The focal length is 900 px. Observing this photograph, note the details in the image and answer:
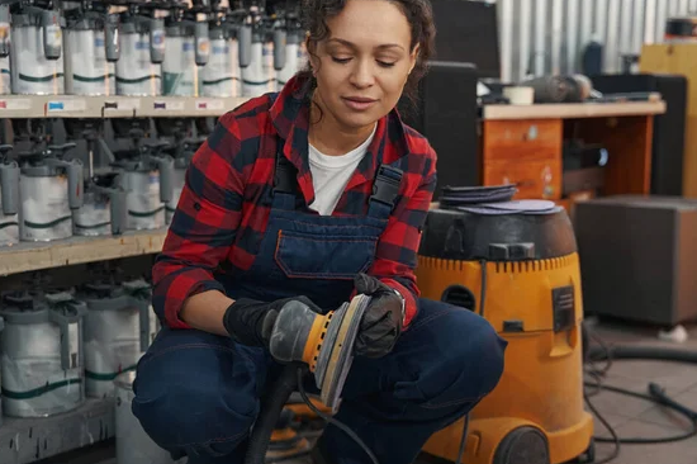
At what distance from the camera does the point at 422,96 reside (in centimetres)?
269

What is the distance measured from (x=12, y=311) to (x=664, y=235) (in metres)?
2.42

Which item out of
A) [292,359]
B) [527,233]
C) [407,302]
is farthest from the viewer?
[527,233]

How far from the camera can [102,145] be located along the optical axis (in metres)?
2.76

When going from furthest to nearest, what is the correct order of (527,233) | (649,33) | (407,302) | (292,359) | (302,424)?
(649,33) > (302,424) > (527,233) > (407,302) > (292,359)

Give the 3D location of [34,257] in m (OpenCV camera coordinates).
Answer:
(-0.75, 0.06, 2.13)

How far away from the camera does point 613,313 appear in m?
3.65

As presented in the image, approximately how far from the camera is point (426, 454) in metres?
2.33

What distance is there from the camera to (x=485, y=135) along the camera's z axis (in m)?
3.20

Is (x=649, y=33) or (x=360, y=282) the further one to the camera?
(x=649, y=33)

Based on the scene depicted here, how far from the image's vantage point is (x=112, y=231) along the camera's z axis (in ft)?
7.71

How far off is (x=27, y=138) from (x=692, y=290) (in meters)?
2.55

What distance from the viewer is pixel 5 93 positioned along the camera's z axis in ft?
6.94

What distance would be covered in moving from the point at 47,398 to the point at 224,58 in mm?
1048

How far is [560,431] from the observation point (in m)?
2.18

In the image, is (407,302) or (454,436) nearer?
(407,302)

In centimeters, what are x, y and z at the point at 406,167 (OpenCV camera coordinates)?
(12, -13, 182)

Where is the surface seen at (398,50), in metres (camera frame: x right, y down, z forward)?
(0.09, -0.33, 1.61)

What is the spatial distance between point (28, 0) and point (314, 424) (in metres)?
1.36

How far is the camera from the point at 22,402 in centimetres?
219

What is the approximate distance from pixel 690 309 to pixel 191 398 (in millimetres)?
2578

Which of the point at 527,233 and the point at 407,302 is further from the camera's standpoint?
the point at 527,233

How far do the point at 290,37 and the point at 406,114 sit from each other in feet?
1.43
